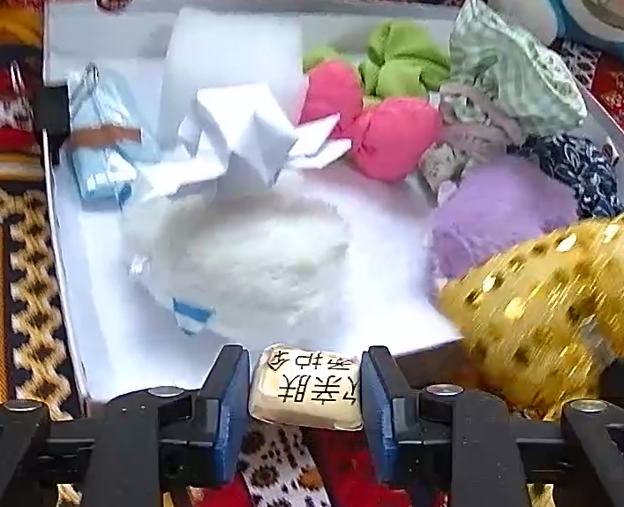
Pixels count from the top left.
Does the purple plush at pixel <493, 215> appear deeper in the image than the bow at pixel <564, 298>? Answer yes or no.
yes
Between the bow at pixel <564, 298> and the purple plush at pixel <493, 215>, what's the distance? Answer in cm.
about 8.3 cm
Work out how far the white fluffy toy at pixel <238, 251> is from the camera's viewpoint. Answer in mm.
about 213 mm
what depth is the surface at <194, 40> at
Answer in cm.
about 27.7 cm
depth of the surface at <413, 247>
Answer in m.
about 0.289 m
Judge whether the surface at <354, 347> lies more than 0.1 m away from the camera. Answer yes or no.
yes
